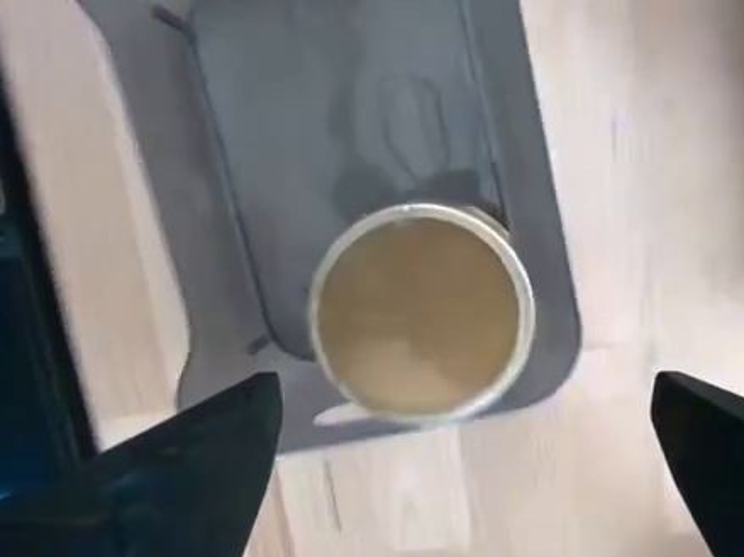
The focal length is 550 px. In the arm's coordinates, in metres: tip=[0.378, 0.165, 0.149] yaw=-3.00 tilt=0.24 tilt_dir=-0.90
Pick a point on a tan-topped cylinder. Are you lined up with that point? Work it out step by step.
Tan-topped cylinder: pixel (421, 312)
Where the gripper would land: (477, 358)
Error right in the picture: about -0.015 m
Error up in the picture: about 0.011 m
Picture right, in the arm's axes = (cos(yaw), sin(yaw)) = (cos(-3.00), sin(-3.00)) = (-0.990, -0.141)
Picture up, in the arm's axes = (-sin(yaw), cos(yaw)) = (0.141, -0.990)
Move = error right * picture right + error up * picture up = -0.015 * (-0.990, -0.141) + 0.011 * (0.141, -0.990) = (0.016, -0.009) m
Target = tip + move = (0.378, 0.165) + (0.016, -0.009) = (0.394, 0.156) m
Distance to move = sqrt(0.016^2 + (-0.009)^2) = 0.018 m
Lined up (within 0.02 m)? 0.018 < 0.02, so yes
